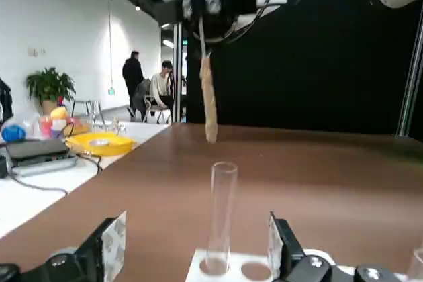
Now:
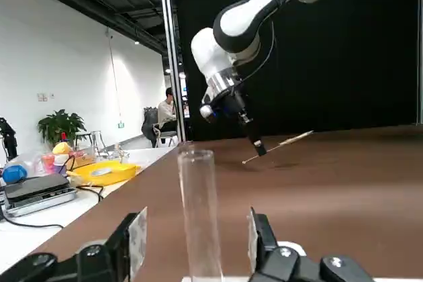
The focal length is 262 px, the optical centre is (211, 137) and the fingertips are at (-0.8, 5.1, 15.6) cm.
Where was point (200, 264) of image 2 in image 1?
[215, 240]
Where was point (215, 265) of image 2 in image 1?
[224, 243]
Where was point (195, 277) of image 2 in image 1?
[209, 250]
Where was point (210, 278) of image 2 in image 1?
[220, 252]
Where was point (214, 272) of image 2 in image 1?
[224, 248]
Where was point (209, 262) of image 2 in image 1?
[221, 240]
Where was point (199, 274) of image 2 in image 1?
[214, 248]
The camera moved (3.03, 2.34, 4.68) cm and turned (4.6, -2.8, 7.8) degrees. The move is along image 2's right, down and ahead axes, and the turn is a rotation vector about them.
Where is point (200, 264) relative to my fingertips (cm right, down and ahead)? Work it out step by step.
Same point in image 1: (215, 240)
Lens distortion: small
Without the rotation = (215, 240) rotated by (-4.6, 2.8, -7.8) degrees = (244, 263)
Shift in x = 244 - 200 = 44 px
Pixels from centre = 244 - 211 = 33 px
Depth = (focal length * move right - pixels from centre * move ahead) / shift = (262 * 3.03 - 33 * 4.68) / 44 = (793.86 - 154.44) / 44 = 639.42 / 44 = 14.5 cm
Right of the camera = (x - centre x) * depth / focal length = (200 - 211) * 14.5 / 262 = -0.6 cm
Down from the camera = (y - centre y) * depth / focal length = (264 - 137) * 14.5 / 262 = 7.0 cm
From the fingertips = (right, down, depth) - fingertips = (-0.6, 7.0, 14.5) - (-0.8, 5.1, 15.6) = (0.2, 1.9, -1.1) cm
Between the fingers? no
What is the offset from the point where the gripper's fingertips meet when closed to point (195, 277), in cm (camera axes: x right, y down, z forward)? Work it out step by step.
Same point in image 1: (209, 250)
Lens distortion: small
Without the rotation = (209, 250) rotated by (-4.6, 2.8, -7.8) degrees = (239, 274)
Shift in x = 239 - 195 = 44 px
Pixels from centre = 239 - 211 = 28 px
Depth = (focal length * move right - pixels from centre * move ahead) / shift = (262 * 3.03 - 28 * 4.68) / 44 = (793.86 - 131.04) / 44 = 662.82 / 44 = 15.1 cm
Right of the camera = (x - centre x) * depth / focal length = (195 - 211) * 15.1 / 262 = -0.9 cm
Down from the camera = (y - centre y) * depth / focal length = (277 - 137) * 15.1 / 262 = 8.1 cm
From the fingertips = (right, down, depth) - fingertips = (-0.9, 8.1, 15.1) - (-0.8, 5.1, 15.6) = (-0.1, 3.0, -0.5) cm
Between the fingers? no
